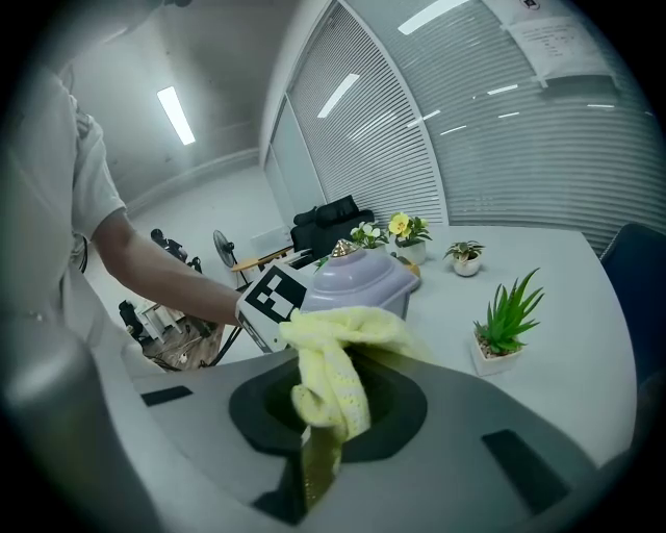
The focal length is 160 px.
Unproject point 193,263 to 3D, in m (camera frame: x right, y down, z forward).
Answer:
(-2.795, -0.013, 2.592)

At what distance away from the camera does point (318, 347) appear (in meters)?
0.080

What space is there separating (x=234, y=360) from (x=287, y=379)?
1.063 feet

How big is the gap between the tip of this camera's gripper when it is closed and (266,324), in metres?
0.058

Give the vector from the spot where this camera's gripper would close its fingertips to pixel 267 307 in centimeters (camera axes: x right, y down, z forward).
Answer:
(-5.3, -1.2, 3.5)

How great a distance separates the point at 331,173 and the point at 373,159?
509mm

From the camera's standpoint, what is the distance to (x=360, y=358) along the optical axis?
3.01 inches

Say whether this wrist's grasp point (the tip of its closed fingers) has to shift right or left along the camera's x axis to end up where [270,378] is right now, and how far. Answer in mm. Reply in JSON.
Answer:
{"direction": "left", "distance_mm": 22}

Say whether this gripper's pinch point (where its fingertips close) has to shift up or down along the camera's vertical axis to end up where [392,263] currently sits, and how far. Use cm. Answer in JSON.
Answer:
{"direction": "up", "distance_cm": 5.3}

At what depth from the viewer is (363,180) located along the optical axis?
101.1 cm

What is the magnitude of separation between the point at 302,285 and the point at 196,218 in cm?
394.9

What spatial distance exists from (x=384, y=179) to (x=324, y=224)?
56.1 cm

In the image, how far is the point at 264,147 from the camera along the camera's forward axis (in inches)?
93.65

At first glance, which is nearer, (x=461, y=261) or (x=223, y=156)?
(x=461, y=261)

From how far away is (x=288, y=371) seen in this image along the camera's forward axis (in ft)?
0.234

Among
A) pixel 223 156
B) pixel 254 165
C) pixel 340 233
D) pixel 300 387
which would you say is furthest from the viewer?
pixel 254 165

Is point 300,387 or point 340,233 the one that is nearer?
point 300,387

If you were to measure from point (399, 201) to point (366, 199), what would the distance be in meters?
0.277

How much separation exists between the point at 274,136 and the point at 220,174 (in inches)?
69.50

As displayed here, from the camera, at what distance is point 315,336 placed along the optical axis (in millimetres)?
83

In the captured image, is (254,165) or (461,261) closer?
(461,261)

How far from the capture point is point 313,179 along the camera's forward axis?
156.4cm

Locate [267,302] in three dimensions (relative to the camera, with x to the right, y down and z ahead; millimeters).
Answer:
(-61, 37, 144)

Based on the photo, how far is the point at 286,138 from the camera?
1.651 meters

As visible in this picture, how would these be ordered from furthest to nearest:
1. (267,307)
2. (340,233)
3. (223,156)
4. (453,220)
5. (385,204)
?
1. (223,156)
2. (340,233)
3. (385,204)
4. (453,220)
5. (267,307)

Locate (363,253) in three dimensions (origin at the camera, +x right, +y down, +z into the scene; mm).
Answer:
(20, -7, 94)

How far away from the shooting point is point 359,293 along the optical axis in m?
0.079
